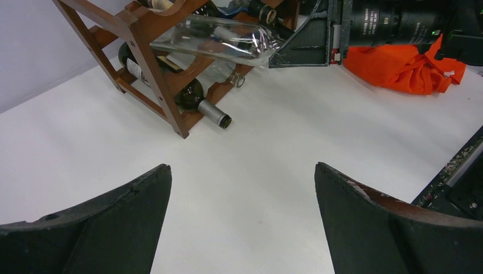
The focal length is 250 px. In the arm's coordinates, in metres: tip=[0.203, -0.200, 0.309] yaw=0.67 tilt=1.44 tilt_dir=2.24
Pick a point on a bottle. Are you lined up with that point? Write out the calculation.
Bottle: at (190, 100)
Spot straight below the gripper: (251, 245)
Error right in the image ≈ -0.115 m
Error up in the image ≈ 0.264 m
Image right, in the arm's axes = (cos(yaw), sin(yaw)) = (cos(0.67), sin(0.67)) = (0.784, 0.621)
Image up, in the arm's axes = (-sin(yaw), cos(yaw)) = (-0.621, 0.784)
Move = error right * image right + error up * image up = -0.115 * (0.784, 0.621) + 0.264 * (-0.621, 0.784) = (-0.254, 0.136) m
Goal = tip + move = (0.203, -0.200) + (-0.254, 0.136) = (-0.051, -0.064) m
Length of the move = sqrt((-0.254)^2 + 0.136^2) = 0.288 m
Lined up (within 0.02 m)? 0.288 >= 0.02, so no
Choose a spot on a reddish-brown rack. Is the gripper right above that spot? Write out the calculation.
Reddish-brown rack: at (136, 25)
Spot straight below the gripper: (251, 245)
Error right in the image ≈ -0.127 m
Error up in the image ≈ 0.202 m
Image right, in the arm's axes = (cos(yaw), sin(yaw)) = (cos(0.67), sin(0.67)) = (0.784, 0.621)
Image up, in the arm's axes = (-sin(yaw), cos(yaw)) = (-0.621, 0.784)
Move = error right * image right + error up * image up = -0.127 * (0.784, 0.621) + 0.202 * (-0.621, 0.784) = (-0.225, 0.080) m
Goal = tip + move = (0.203, -0.200) + (-0.225, 0.080) = (-0.022, -0.120) m
Length of the move = sqrt((-0.225)^2 + 0.080^2) = 0.239 m
Lined up (within 0.02 m)? 0.239 >= 0.02, so no
